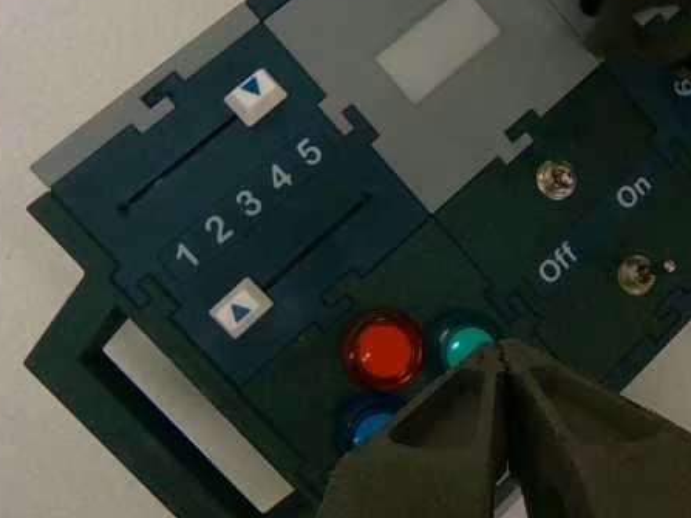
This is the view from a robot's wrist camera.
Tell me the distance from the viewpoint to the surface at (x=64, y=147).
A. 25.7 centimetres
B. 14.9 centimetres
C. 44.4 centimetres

A. 25.7 centimetres

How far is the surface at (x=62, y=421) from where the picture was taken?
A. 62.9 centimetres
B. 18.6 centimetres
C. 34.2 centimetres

C. 34.2 centimetres

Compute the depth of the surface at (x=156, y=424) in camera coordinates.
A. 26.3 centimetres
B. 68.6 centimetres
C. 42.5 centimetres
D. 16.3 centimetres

A. 26.3 centimetres

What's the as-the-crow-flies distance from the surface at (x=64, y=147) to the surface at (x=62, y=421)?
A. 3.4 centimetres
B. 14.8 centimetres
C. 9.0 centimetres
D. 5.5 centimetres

B. 14.8 centimetres

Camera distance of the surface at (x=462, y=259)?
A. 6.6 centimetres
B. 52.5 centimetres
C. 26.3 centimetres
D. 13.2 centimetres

C. 26.3 centimetres

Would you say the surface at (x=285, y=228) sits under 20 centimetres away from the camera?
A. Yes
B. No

B. No

